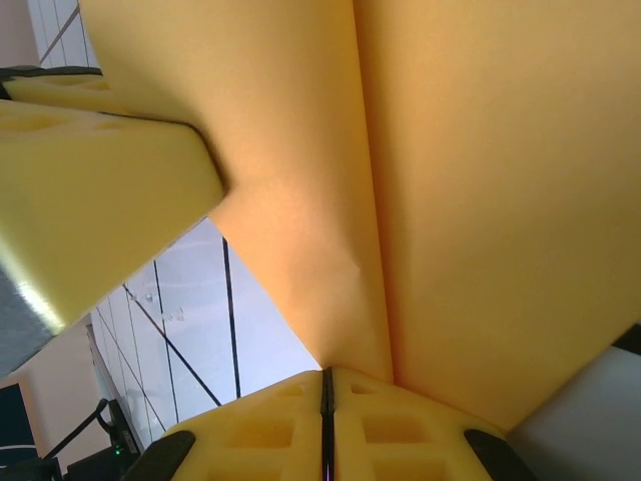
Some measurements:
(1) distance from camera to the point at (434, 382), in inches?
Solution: about 3.1 inches
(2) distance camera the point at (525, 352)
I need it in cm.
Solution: about 6.4 centimeters
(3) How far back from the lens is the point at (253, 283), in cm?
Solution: about 13.2 centimeters
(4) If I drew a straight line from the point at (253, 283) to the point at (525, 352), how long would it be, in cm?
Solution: about 8.8 centimeters
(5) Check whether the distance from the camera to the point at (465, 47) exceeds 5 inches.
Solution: no
